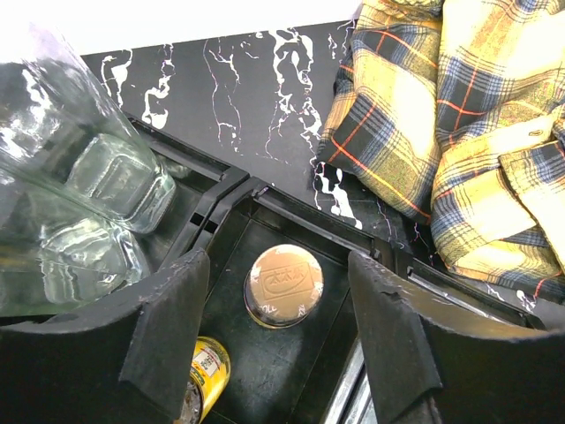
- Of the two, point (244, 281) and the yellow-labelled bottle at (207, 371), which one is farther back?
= point (244, 281)
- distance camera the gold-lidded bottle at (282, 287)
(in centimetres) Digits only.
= 12.7
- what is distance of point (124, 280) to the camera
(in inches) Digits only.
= 9.3
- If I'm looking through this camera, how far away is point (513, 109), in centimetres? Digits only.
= 26.2
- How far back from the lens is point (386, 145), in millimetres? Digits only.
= 251
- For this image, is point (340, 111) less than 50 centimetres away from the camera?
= Yes
